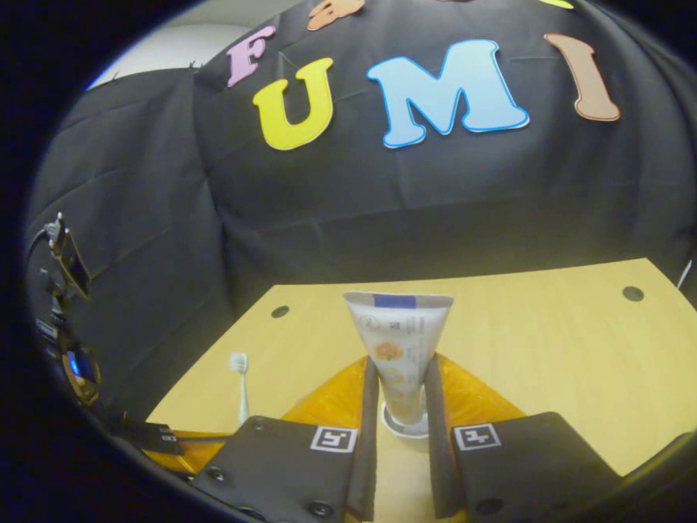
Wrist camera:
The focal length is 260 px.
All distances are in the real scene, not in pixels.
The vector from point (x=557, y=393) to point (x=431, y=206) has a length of 487mm.
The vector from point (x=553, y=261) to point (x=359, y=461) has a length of 614mm.
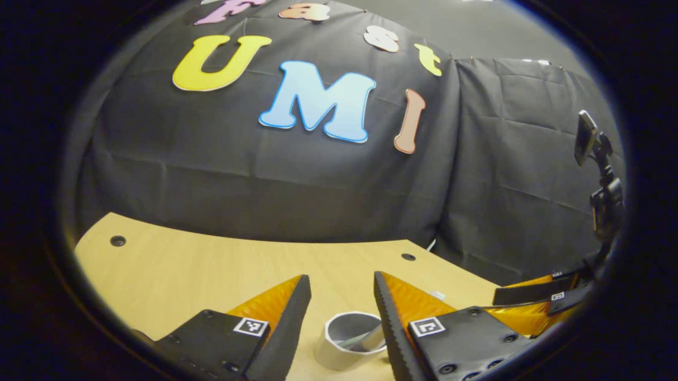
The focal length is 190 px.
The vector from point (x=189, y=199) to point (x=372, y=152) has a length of 746mm.
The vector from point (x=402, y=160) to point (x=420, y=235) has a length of 483mm.
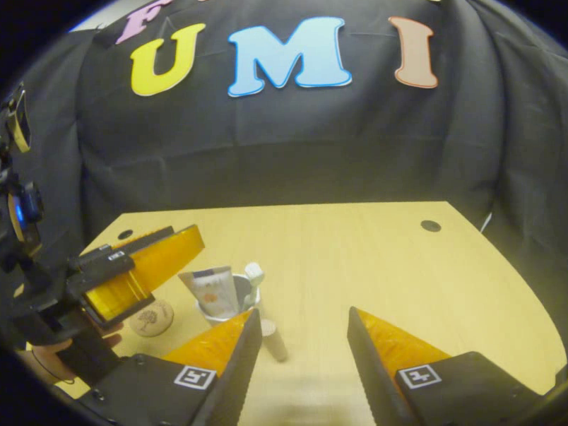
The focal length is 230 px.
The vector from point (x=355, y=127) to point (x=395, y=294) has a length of 466mm.
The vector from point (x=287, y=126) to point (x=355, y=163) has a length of 211mm.
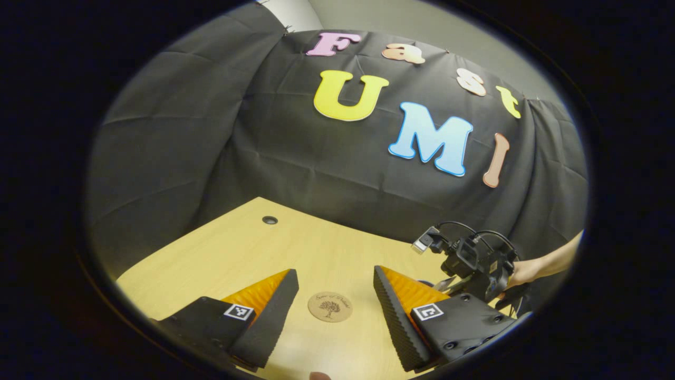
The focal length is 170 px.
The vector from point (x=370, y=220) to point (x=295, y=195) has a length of 415mm.
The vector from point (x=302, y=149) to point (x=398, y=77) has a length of 798mm.
